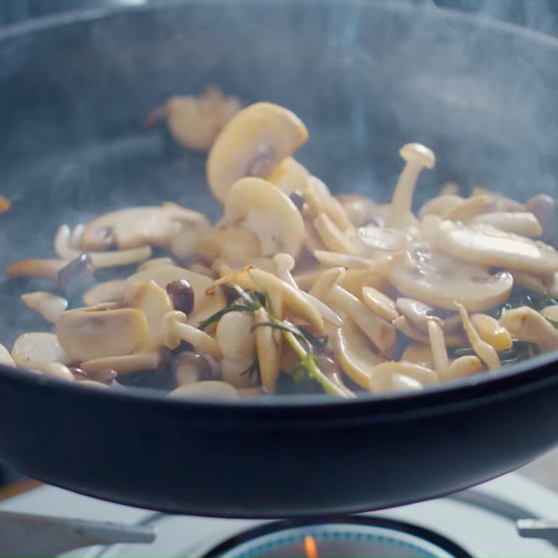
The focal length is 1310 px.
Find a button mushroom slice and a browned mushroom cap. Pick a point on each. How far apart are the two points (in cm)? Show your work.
Button mushroom slice: at (447, 280), depth ≈ 45.8 cm
Browned mushroom cap: at (253, 145), depth ≈ 52.2 cm
Offset across the image ≈ 8.7 cm
Depth offset = 52.2 - 45.8 = 6.4 cm
Total distance = sqrt(offset across the image^2 + depth offset^2) = sqrt(8.7^2 + 6.4^2) = 10.8 cm
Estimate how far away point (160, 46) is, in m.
0.576
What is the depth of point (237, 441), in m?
0.356
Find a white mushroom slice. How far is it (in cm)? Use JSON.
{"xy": [137, 228], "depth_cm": 51.9}
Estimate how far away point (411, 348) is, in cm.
43.8
